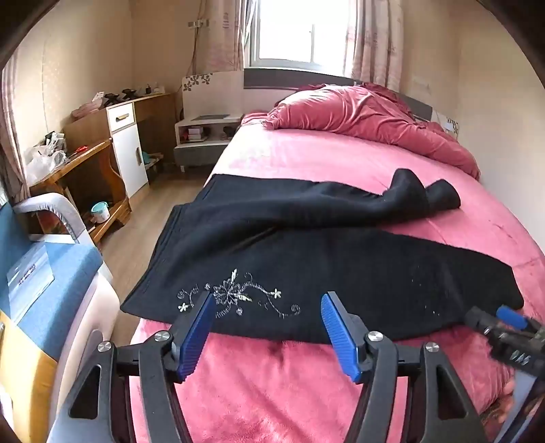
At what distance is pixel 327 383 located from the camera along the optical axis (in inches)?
6.96

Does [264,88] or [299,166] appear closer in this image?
[299,166]

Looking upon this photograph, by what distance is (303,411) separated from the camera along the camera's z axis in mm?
155

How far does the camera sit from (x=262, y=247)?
1.016ft

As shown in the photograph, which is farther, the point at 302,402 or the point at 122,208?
the point at 122,208

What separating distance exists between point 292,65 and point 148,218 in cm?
177.1

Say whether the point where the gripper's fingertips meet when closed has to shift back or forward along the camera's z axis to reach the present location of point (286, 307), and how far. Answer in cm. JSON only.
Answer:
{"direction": "forward", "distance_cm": 11.2}

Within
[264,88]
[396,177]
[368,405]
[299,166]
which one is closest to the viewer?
[368,405]

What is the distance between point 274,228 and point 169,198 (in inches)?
49.26

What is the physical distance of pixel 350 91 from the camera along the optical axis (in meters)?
1.00

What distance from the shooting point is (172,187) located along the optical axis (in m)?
1.46

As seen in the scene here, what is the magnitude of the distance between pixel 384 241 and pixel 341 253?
0.09 metres

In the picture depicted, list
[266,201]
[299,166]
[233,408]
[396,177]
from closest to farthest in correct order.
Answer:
[233,408] → [266,201] → [396,177] → [299,166]

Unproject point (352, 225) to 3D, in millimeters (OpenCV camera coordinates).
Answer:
(147, -22, 345)

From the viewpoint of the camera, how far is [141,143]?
1589 mm

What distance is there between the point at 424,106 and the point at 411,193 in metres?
2.08

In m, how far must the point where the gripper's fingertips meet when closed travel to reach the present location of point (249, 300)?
0.13

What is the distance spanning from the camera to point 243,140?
808mm

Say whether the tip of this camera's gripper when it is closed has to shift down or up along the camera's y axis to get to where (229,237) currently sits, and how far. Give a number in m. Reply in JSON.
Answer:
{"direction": "up", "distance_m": 0.037}

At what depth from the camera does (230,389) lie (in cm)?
17.1

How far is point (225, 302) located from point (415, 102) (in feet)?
7.83

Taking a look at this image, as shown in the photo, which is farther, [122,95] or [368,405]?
[122,95]

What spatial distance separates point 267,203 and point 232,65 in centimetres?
170.3

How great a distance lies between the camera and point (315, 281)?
26.9 cm

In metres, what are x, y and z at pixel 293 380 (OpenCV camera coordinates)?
(0.027, 0.148, 0.181)

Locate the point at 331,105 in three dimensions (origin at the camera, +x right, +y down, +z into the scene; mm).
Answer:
(340, -716, 922)

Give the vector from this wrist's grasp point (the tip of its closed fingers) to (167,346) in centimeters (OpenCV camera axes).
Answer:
(-4.0, 0.8, -6.1)
